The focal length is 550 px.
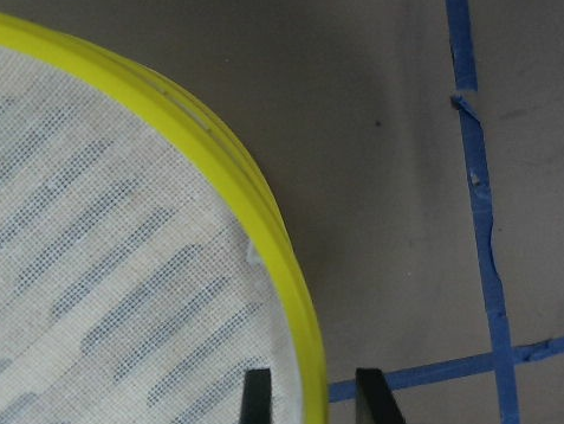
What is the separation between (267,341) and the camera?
179mm

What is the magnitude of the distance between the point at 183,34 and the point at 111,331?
13.0 cm

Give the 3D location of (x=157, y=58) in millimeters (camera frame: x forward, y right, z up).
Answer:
(241, -55, 68)

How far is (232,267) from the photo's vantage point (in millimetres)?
177

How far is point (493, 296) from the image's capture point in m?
0.269

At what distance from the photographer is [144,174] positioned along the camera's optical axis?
0.572 feet

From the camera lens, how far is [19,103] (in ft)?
0.560

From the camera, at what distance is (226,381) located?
0.609 feet

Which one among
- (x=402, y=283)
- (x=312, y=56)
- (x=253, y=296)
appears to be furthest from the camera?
(x=402, y=283)

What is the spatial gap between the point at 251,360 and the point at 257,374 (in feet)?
0.114

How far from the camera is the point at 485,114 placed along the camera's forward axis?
25.3cm

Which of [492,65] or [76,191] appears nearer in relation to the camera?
[76,191]

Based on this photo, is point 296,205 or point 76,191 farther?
point 296,205

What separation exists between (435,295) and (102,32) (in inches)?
7.74

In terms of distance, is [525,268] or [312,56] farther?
[525,268]

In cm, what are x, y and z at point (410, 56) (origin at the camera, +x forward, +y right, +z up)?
(24.7, 5.8, 7.0)

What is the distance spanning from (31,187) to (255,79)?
10.9 centimetres

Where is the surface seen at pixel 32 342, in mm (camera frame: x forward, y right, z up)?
(194, -89, -46)

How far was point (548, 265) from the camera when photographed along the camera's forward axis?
26.7cm

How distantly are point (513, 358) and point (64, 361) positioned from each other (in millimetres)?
210

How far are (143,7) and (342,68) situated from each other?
0.092m

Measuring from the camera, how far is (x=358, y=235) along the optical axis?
0.260m

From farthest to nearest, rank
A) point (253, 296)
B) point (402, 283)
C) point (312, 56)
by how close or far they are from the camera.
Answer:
point (402, 283)
point (312, 56)
point (253, 296)
